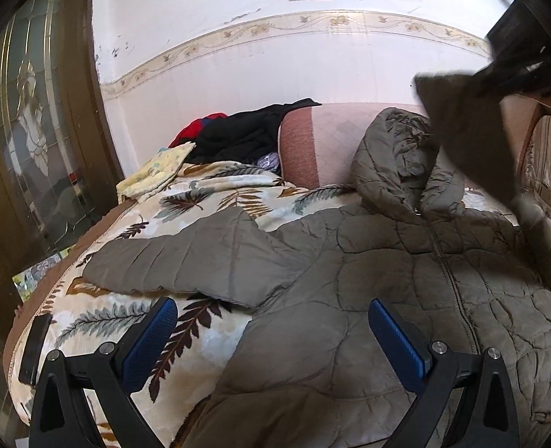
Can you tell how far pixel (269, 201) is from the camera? 53.0cm
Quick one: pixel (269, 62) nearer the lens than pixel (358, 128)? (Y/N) N
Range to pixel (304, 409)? 13.2cm
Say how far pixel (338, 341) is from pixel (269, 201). 38.6cm
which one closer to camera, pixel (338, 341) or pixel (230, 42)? pixel (338, 341)
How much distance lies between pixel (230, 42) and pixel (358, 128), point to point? 61.8cm
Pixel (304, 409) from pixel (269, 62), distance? 94.4cm
